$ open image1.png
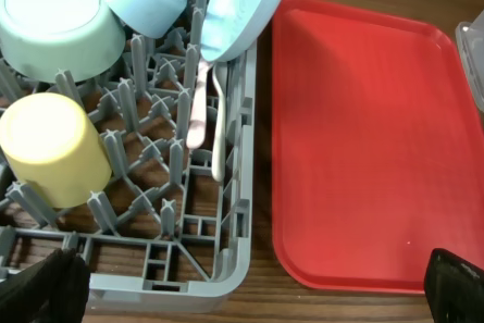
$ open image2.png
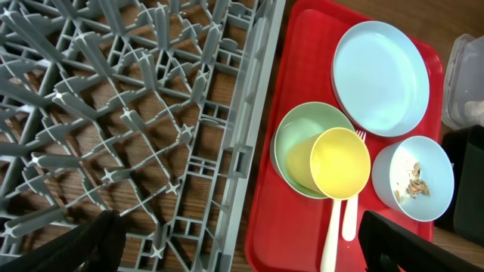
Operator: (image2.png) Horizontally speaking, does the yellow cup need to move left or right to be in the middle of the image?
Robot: Left.
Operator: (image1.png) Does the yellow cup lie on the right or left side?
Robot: Left.
